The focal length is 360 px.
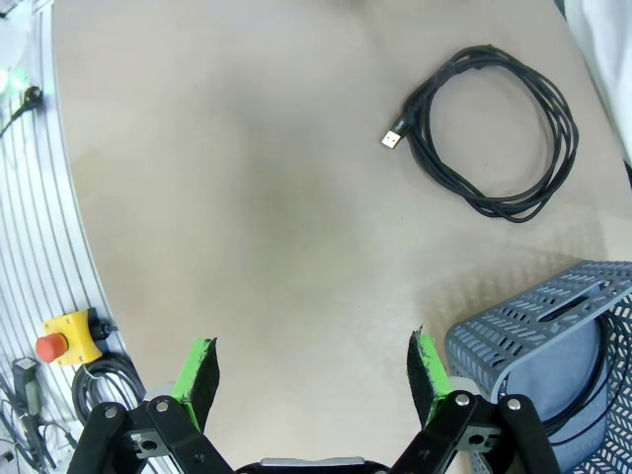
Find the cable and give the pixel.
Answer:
(496,131)

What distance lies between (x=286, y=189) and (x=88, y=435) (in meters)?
0.260

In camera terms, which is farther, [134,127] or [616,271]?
[134,127]

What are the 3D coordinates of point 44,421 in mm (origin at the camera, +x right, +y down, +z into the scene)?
(-509, 329, 468)

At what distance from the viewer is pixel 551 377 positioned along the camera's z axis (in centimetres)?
31.1

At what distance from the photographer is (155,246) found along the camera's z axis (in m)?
0.312

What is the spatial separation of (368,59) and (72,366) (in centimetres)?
59.8

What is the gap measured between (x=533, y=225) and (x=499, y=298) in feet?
0.266

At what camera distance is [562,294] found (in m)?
0.251

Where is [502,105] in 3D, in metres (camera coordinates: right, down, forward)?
(0.185, -0.140, 0.302)

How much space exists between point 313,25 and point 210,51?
103 millimetres

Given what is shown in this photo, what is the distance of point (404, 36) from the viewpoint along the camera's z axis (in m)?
0.300

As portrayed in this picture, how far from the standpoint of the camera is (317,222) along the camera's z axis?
12.17 inches

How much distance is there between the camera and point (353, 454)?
0.321 m

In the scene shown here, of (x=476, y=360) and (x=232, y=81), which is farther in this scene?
(x=232, y=81)

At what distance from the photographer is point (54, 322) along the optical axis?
0.408 m

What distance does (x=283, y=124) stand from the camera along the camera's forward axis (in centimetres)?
30.5

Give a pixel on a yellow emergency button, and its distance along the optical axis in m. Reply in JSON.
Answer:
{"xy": [62, 339], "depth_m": 0.399}
